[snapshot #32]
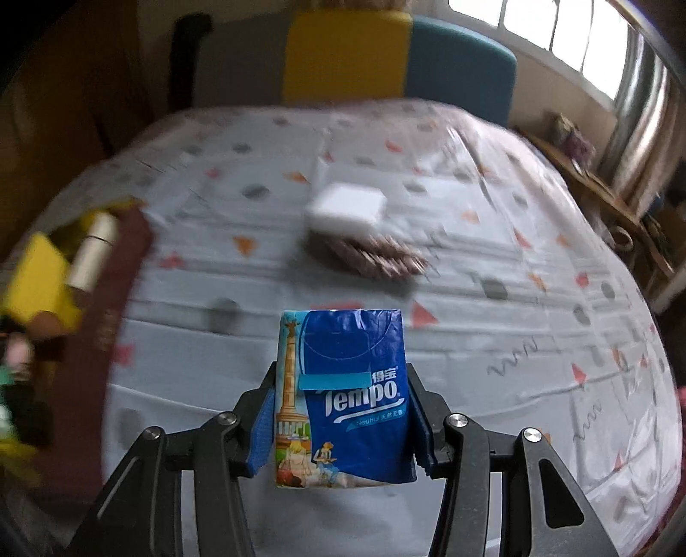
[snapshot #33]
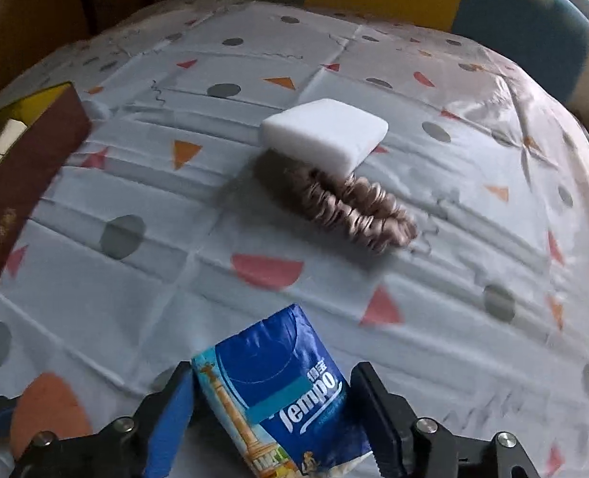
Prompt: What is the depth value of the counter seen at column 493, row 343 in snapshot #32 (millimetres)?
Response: 193

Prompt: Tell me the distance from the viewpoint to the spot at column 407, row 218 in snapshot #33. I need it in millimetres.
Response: 162

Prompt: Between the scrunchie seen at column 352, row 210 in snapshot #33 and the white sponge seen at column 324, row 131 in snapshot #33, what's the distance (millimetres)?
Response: 48

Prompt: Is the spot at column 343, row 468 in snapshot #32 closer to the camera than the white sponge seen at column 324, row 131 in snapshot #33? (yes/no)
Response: yes

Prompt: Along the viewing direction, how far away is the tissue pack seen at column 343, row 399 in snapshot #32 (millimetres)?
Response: 90

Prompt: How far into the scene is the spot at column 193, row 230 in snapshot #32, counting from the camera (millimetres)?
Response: 241

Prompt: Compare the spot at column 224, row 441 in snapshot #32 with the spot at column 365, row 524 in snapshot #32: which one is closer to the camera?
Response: spot at column 224, row 441 in snapshot #32

